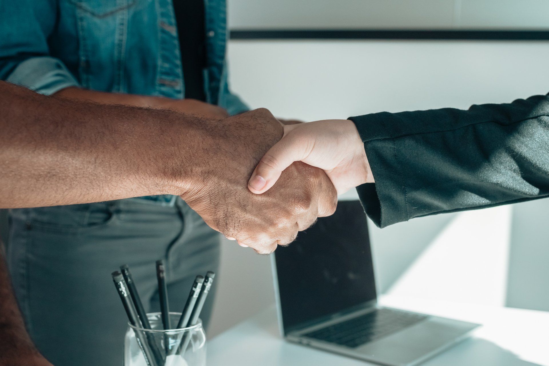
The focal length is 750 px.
[INFO] the black pencil @ (140, 309) or the laptop keyboard farther away: the laptop keyboard
[INFO] spatial distance the laptop screen @ (325, 268) to the black pencil @ (140, 309): 1.8 ft
